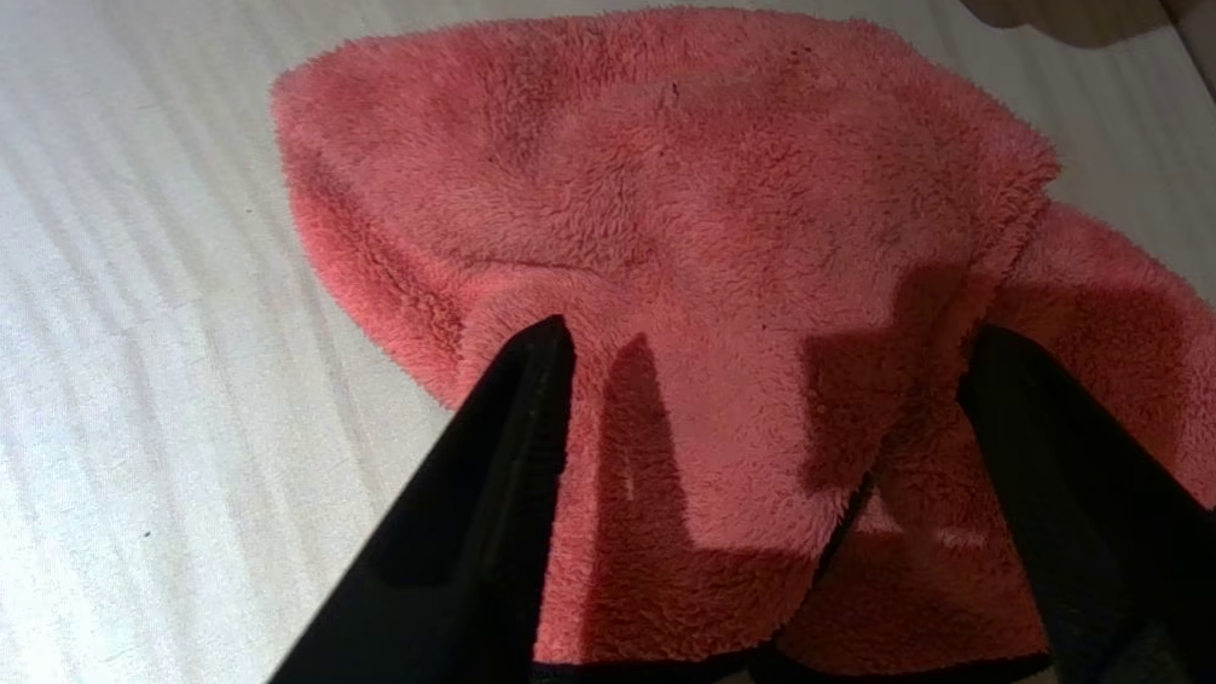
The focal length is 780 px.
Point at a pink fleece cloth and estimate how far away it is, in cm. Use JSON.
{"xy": [716, 180], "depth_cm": 12.8}
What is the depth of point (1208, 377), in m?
0.148
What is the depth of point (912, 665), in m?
0.159
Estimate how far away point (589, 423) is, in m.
0.139
